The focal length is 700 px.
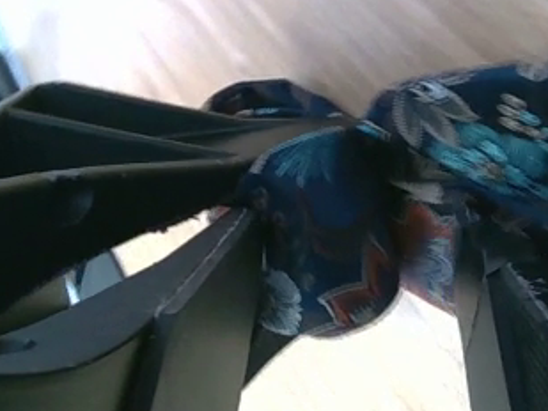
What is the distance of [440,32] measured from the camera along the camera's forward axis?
14.3 centimetres

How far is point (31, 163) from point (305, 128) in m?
0.060

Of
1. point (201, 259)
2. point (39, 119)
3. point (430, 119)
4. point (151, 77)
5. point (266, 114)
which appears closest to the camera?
point (201, 259)

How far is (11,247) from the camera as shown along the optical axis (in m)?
0.111

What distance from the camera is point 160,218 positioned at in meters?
0.134

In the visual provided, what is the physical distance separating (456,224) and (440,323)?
0.147 feet

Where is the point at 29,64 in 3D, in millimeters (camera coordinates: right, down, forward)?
(-171, -101, 508)

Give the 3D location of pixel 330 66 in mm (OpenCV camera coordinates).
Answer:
(15, -37, 183)

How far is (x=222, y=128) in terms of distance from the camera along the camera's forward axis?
0.562 ft

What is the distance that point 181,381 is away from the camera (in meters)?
0.088

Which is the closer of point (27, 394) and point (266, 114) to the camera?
point (27, 394)

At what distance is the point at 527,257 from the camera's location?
0.108m

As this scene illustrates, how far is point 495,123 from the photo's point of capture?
12.1 cm

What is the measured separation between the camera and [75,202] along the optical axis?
12.0cm

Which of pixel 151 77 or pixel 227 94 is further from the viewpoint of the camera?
pixel 151 77

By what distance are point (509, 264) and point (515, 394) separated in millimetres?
21

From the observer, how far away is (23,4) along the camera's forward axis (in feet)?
1.554

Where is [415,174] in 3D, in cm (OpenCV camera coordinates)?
(3.0, -0.6, 14.2)

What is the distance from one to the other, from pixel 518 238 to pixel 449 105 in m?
0.029

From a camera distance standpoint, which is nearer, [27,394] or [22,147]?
[27,394]

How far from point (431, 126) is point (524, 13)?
0.092 feet

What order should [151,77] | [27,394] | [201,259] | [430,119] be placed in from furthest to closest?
1. [151,77]
2. [430,119]
3. [201,259]
4. [27,394]
